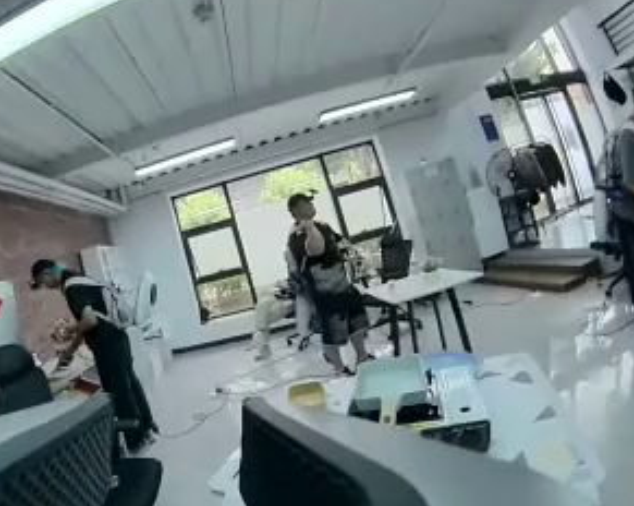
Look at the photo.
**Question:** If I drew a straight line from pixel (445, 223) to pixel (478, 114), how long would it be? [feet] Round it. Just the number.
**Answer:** 6

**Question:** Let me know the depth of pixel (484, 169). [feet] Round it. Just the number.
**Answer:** 17

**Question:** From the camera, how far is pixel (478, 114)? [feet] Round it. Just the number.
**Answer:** 17

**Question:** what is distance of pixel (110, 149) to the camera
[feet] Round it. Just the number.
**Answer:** 9

